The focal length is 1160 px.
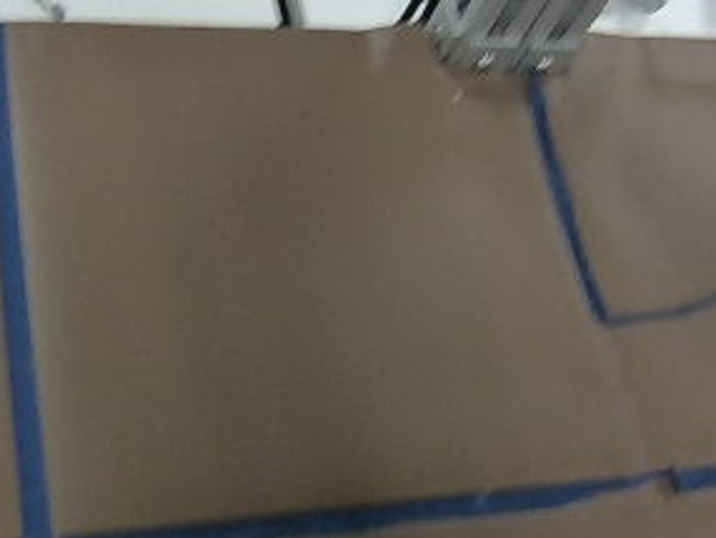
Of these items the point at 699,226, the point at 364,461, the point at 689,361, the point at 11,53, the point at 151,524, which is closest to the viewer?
the point at 151,524

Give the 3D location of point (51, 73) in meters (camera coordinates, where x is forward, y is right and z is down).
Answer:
(0.525, -0.141, -0.090)

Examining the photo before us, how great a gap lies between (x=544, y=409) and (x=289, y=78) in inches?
7.88

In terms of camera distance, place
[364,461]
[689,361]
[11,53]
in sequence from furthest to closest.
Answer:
1. [689,361]
2. [11,53]
3. [364,461]

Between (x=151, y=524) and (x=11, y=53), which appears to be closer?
(x=151, y=524)

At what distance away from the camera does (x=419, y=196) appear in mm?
555

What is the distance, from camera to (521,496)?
0.49 meters

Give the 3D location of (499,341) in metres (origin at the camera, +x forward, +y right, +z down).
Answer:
(0.528, 0.063, 0.033)

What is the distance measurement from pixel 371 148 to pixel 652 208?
154 mm

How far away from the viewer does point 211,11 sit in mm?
676

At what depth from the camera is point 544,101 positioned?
2.034 feet

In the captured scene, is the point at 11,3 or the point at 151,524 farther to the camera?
the point at 11,3

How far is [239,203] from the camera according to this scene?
0.52m

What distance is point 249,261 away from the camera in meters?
0.51

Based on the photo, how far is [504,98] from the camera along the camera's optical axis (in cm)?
61.0

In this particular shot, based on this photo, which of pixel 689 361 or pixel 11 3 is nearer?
pixel 689 361

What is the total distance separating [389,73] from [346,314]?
0.15m

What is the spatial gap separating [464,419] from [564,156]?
17.2cm

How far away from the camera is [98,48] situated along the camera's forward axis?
541mm

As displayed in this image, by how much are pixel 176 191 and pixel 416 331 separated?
0.404 feet

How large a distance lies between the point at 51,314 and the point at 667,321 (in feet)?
0.96

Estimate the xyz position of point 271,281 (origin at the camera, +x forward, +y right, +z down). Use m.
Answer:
(0.503, -0.038, 0.005)

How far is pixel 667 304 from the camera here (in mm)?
575
